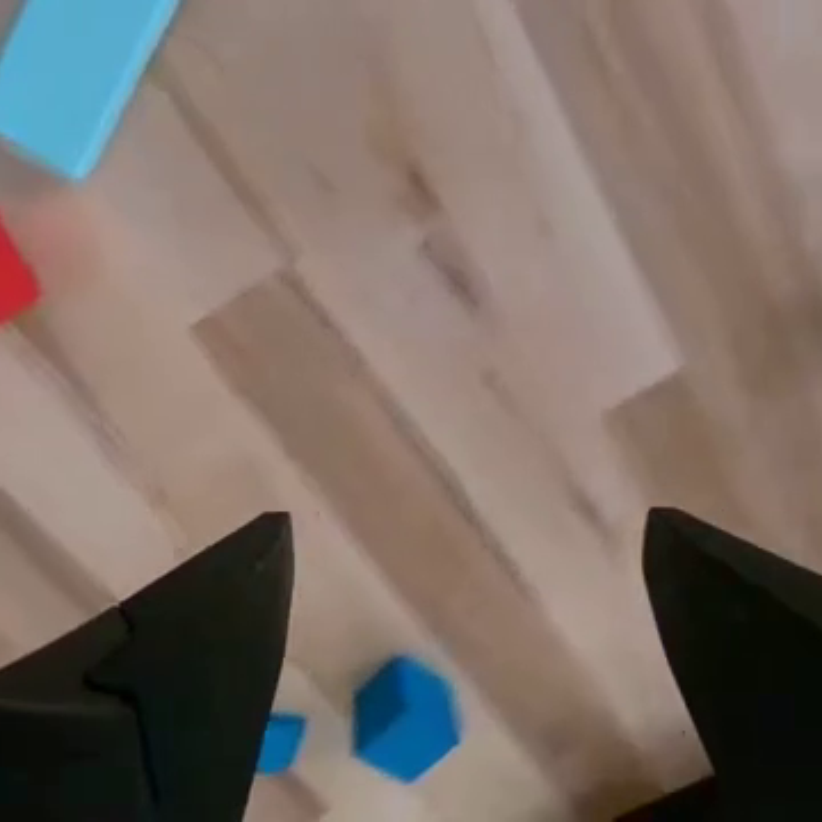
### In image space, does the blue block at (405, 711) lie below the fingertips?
Yes.

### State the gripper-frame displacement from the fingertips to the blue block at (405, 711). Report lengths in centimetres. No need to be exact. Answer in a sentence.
It needs 1 centimetre to the left, 15 centimetres down and 13 centimetres forward.

